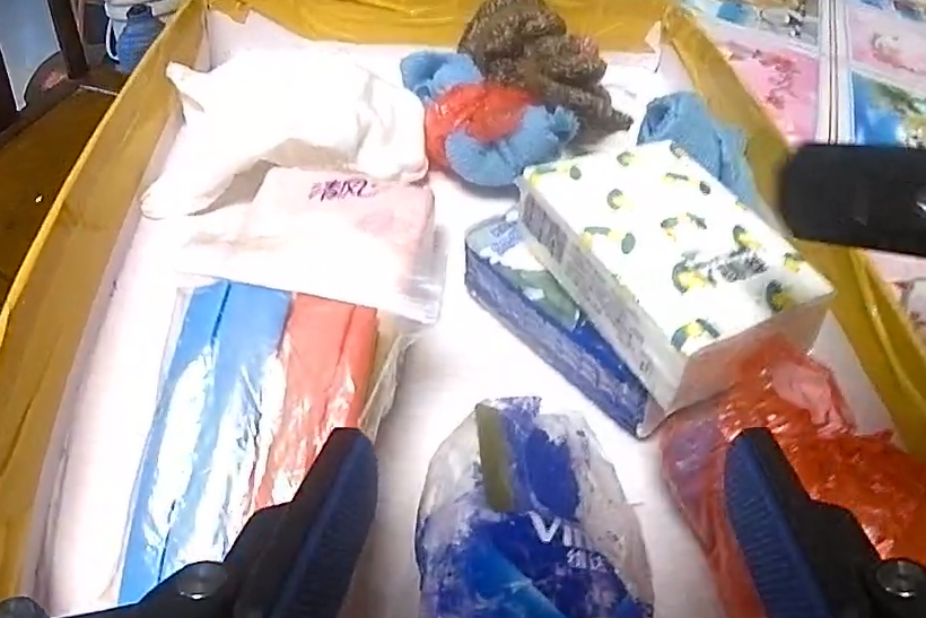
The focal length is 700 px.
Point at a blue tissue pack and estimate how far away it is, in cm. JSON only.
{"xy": [543, 316], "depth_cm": 18.5}
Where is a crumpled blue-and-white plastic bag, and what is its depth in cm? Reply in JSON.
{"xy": [538, 581], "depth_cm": 11.0}
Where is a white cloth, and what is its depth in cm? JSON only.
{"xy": [295, 136], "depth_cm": 21.2}
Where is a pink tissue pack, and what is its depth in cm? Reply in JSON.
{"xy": [317, 232], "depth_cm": 18.9}
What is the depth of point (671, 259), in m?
0.165
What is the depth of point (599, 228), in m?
0.170
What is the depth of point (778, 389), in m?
0.153
